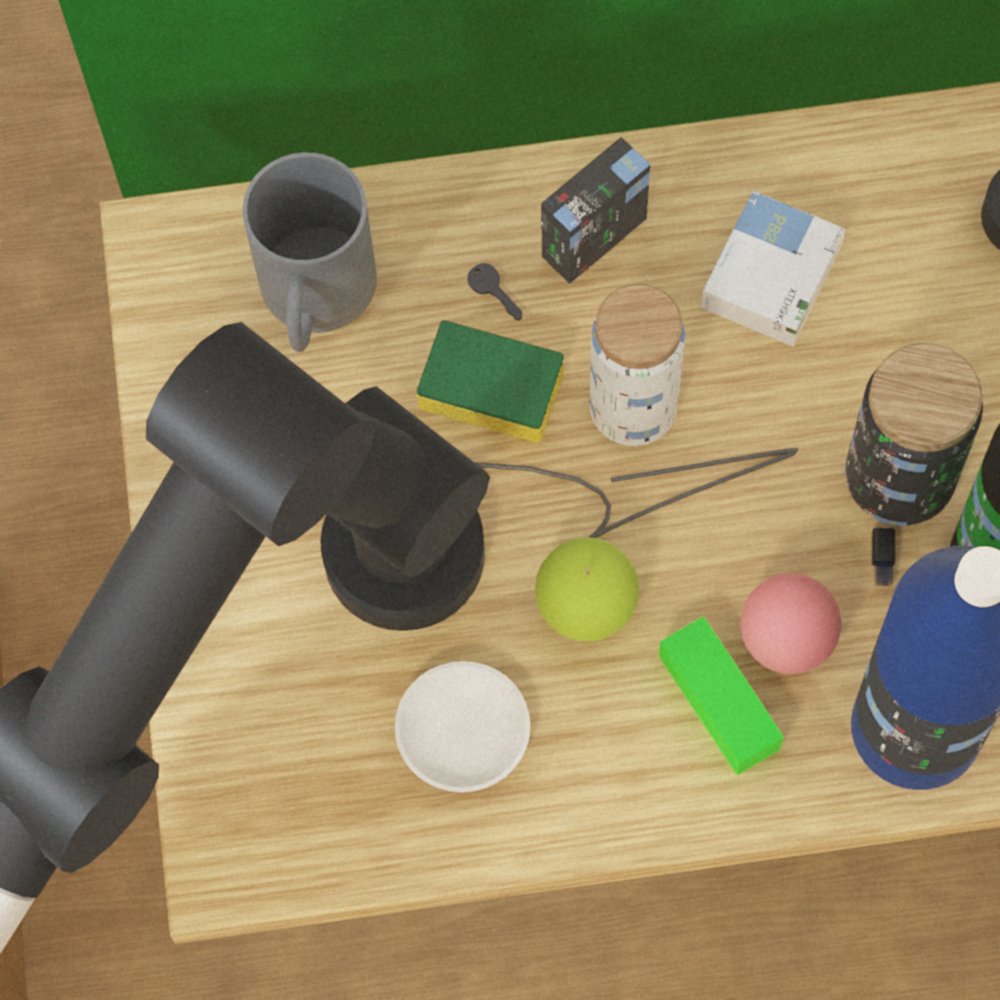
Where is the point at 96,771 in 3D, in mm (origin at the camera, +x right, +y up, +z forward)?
(-234, -157, 1566)

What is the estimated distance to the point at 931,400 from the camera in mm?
1724

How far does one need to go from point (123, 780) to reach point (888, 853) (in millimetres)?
1141

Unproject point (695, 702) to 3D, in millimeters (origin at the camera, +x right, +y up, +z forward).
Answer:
(129, -134, 1789)

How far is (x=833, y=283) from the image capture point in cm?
191.6

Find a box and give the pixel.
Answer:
(595,210)

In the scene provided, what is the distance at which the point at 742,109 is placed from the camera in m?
2.251

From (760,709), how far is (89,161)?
51.07 inches

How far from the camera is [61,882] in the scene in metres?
2.543

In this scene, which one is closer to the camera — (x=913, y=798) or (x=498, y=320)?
(x=913, y=798)

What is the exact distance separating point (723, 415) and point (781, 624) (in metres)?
0.188

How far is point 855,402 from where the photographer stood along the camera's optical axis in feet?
6.179

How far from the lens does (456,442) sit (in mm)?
1879

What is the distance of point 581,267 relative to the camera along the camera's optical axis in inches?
75.22

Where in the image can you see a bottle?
(933,671)

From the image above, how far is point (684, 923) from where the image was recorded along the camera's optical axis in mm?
2517

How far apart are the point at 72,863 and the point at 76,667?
13.3 cm

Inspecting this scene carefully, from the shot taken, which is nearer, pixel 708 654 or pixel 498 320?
pixel 708 654

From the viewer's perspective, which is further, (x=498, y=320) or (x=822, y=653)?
(x=498, y=320)
